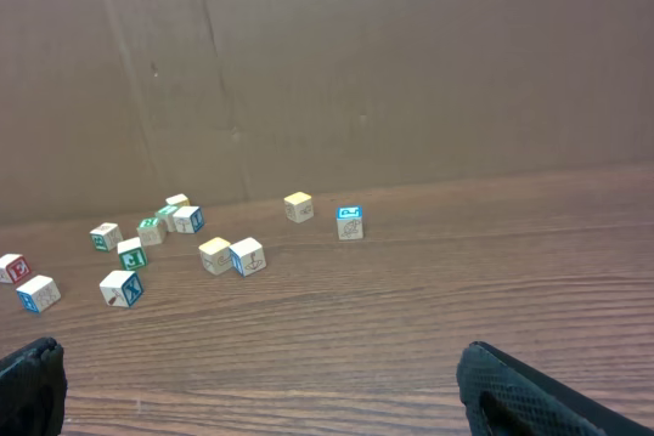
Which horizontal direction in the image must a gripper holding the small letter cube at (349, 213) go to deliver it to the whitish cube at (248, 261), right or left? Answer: Left
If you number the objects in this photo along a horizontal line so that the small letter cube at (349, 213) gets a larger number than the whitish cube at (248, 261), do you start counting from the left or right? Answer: Left
